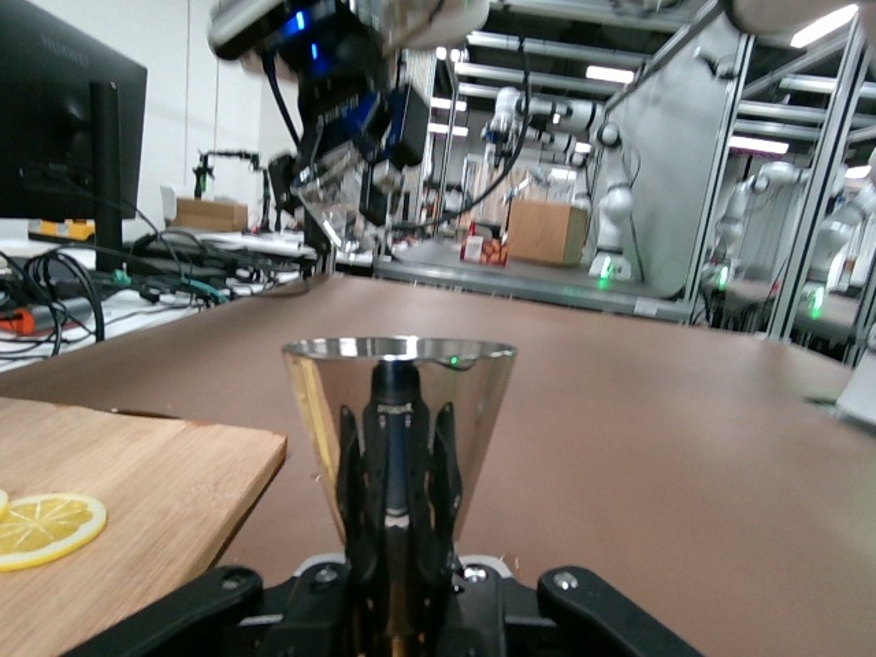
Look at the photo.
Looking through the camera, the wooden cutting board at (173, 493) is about 31 centimeters away.
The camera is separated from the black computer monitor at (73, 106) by 87 centimeters.
